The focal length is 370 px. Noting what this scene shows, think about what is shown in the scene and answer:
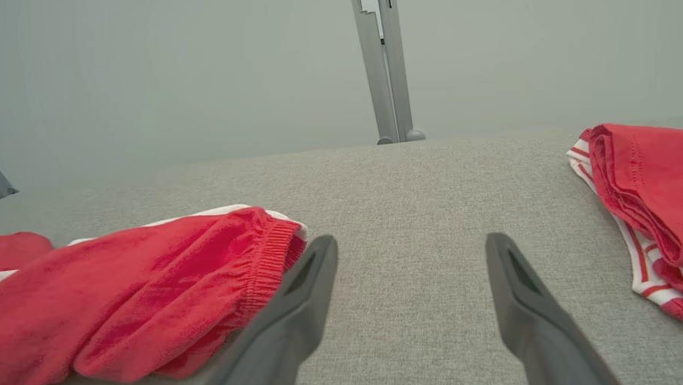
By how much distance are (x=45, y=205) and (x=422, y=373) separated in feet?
1.72

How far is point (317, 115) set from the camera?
795mm

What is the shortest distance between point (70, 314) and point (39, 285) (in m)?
0.03

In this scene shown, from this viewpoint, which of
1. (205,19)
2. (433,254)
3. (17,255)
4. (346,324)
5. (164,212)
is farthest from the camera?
(205,19)

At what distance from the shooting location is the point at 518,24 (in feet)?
2.05

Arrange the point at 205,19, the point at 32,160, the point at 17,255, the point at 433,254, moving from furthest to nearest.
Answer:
the point at 32,160 > the point at 205,19 > the point at 17,255 > the point at 433,254

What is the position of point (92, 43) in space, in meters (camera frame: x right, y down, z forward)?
(-0.489, -0.293, 0.819)

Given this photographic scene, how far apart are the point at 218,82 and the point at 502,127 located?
1.893ft

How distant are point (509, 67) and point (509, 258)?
0.68 m

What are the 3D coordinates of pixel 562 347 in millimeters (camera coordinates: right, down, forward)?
(42, 30, 64)

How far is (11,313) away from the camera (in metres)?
0.23

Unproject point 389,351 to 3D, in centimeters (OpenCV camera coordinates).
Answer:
(2.6, 8.7, 19.7)

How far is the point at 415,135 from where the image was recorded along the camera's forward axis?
0.77m

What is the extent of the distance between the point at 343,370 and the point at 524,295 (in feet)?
0.48

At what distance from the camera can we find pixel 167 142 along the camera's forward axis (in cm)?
90.7

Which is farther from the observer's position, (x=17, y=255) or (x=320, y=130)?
(x=320, y=130)

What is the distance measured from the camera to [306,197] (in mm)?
358

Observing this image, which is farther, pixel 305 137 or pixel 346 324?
pixel 305 137

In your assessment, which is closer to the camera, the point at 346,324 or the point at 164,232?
the point at 346,324

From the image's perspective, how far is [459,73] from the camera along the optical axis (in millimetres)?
690

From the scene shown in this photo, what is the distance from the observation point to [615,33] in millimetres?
590

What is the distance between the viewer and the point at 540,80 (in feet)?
2.16

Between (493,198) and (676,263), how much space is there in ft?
0.45
